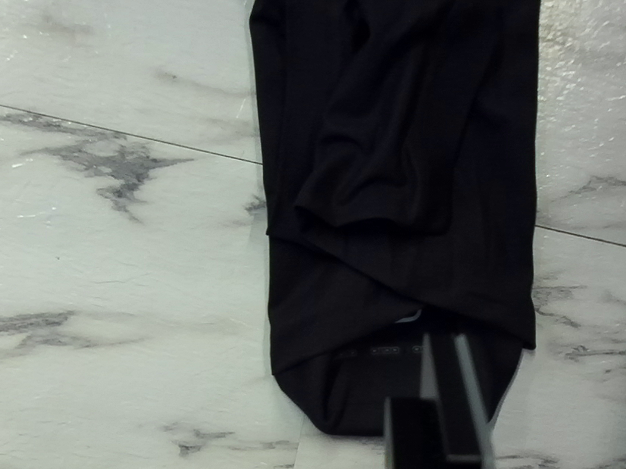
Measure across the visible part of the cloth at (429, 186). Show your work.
Physical size ≈ 18.6 cm
Endpoints: (265, 186), (534, 186)
Size in pixels = 534 − 265 = 269 px
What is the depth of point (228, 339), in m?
0.55
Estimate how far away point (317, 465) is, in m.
0.59
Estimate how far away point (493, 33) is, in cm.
51.3
